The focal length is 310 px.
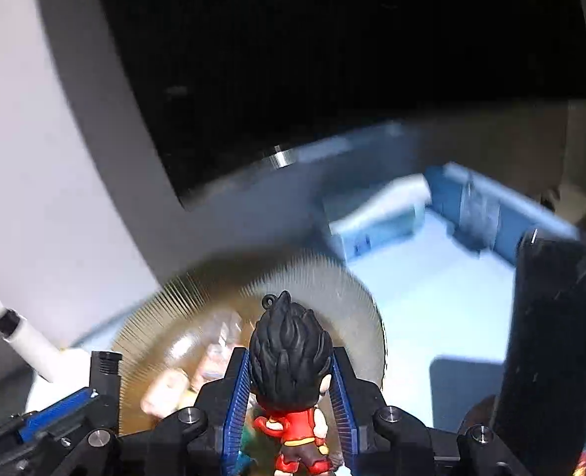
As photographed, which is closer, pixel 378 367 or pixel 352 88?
pixel 378 367

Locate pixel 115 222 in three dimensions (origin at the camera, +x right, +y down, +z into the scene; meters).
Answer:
(-0.219, -0.025, 0.335)

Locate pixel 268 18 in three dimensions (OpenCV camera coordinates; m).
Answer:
(-0.019, -0.186, 0.208)

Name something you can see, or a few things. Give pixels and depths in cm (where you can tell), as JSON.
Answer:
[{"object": "dark monitor", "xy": [332, 51], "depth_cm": 23.9}, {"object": "blue box", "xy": [471, 205], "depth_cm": 34.0}, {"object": "small colourful pack", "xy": [585, 472]}, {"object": "tall black cylinder", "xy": [555, 353]}, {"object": "small figurine", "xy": [292, 388], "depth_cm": 9.6}]

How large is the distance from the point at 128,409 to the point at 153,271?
19.7 centimetres

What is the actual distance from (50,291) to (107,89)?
0.282m

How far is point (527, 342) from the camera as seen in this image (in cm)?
12.3

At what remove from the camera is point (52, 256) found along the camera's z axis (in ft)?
1.027

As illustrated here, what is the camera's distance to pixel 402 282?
0.337 m

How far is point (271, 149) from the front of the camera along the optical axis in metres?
0.267

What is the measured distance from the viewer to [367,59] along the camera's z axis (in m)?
0.252

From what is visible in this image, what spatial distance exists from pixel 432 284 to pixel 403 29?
0.283 m

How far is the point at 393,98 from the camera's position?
0.920ft

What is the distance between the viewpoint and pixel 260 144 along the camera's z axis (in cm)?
26.0

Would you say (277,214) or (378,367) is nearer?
(378,367)

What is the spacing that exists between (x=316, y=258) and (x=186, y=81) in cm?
19.9

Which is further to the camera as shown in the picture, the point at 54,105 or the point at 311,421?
the point at 54,105

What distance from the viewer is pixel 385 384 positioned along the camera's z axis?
0.240 metres
